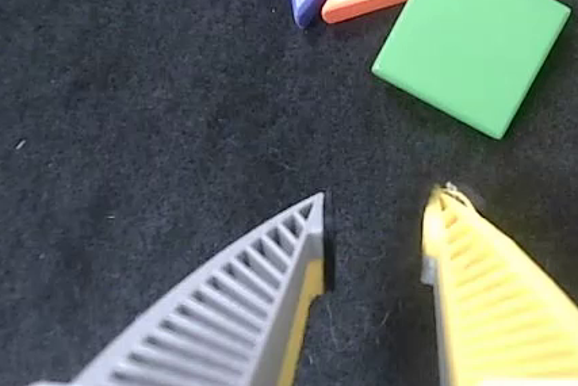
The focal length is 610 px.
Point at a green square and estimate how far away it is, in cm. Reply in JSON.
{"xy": [470, 42], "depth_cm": 14.4}
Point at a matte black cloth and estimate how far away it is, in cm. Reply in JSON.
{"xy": [141, 106], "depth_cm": 16.4}
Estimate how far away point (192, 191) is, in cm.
15.8
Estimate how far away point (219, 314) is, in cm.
9.8
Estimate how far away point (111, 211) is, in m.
0.159
